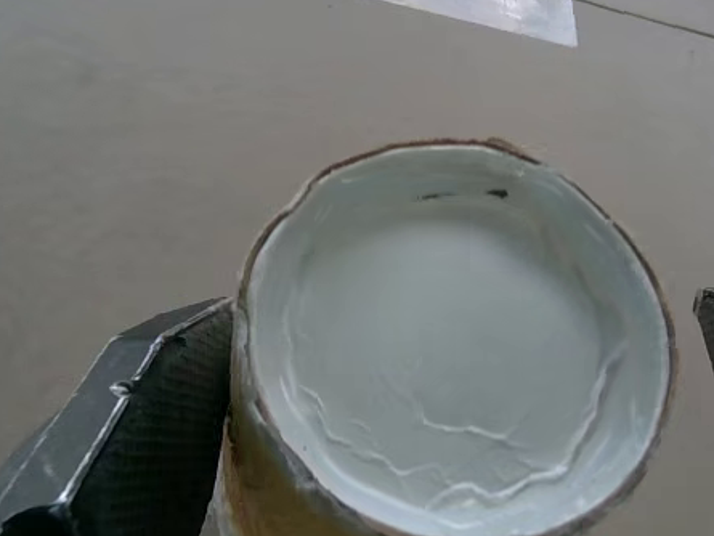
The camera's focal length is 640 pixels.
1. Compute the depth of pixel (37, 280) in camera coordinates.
143 mm or so.
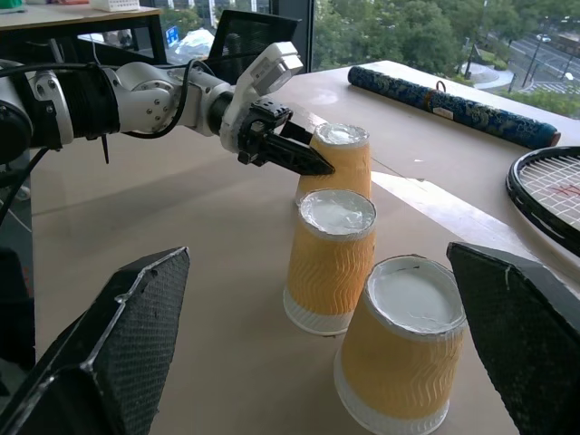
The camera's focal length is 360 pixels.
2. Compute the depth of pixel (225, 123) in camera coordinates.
336 mm or so.
